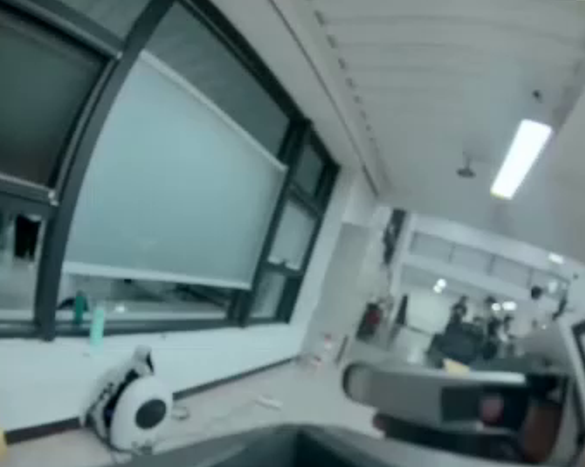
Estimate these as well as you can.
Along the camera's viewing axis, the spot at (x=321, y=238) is 11.7 feet out.
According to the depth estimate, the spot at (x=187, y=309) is 7.3 feet from the camera.
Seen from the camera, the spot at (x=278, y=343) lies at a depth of 8.8 feet.
